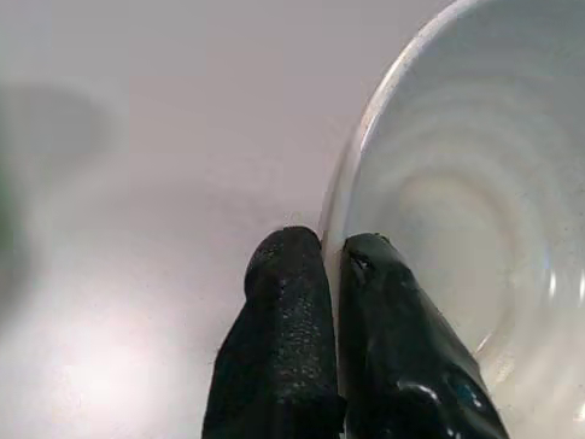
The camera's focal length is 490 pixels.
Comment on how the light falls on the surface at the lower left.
There is a bright, soft-edged glare on the surface at the lower left.
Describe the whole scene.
Two black gripper fingers are closed on the rim of a pale, round container that looks like a bowl. It is over a smooth, light grey surface, and a blurry green patch with a grey shadow shows at the left edge.
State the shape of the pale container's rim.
The rim is curved, like part of a circle.
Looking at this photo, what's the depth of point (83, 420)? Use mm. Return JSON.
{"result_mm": 176}
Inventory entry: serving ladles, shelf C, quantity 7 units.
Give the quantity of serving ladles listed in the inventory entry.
The entry lists 7 units.
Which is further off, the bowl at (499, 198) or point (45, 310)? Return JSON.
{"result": "point (45, 310)"}
